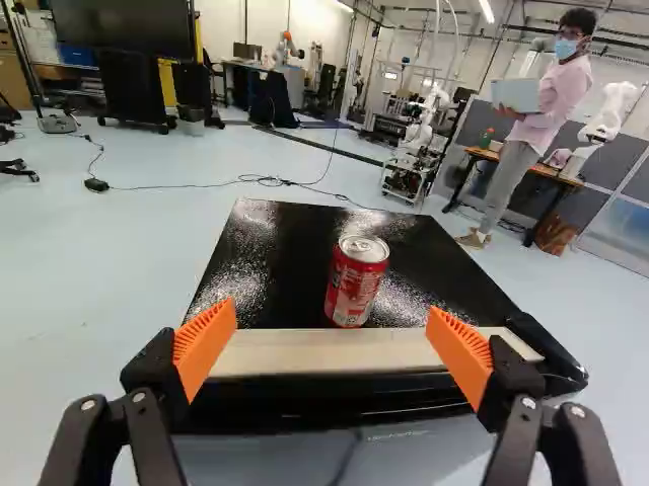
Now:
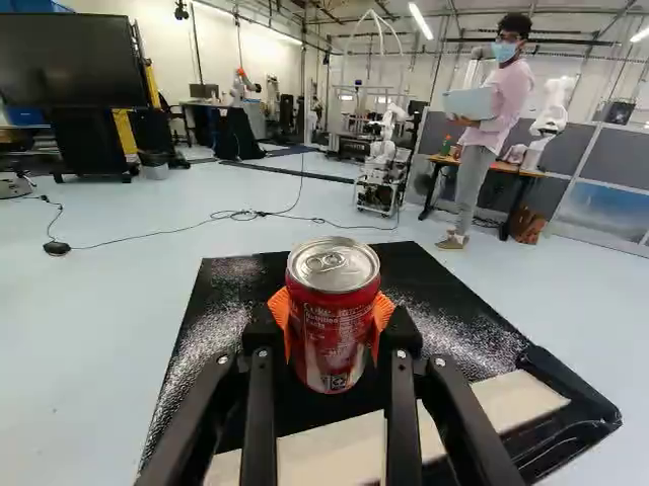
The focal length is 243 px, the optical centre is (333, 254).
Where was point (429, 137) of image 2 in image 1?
[470, 127]
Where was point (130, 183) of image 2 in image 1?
[167, 135]
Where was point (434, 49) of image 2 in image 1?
[493, 34]
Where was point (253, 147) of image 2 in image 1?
[287, 115]
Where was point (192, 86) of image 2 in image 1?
[236, 45]
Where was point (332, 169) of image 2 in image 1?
[363, 149]
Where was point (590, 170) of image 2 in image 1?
[633, 188]
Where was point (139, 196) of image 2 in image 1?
[174, 149]
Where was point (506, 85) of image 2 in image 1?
[561, 81]
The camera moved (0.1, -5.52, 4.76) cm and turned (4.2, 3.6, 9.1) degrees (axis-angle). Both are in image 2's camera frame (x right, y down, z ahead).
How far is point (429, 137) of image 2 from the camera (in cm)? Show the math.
Same point in image 1: (470, 127)
Lens distortion: small
With the camera's turn undone = (470, 127) rotated by (-4.2, -3.6, -9.1) degrees = (427, 135)
Parallax in x = 427 - 429 = -2 px, too small to triangulate
Depth ≈ 302.2 cm
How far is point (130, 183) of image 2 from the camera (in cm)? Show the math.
Same point in image 1: (167, 135)
Lens distortion: small
With the camera's turn undone = (167, 135) rotated by (-4.2, -3.6, -9.1) degrees = (133, 180)
Parallax in x = 133 - 130 = 3 px, too small to triangulate
Depth ≈ 327.9 cm
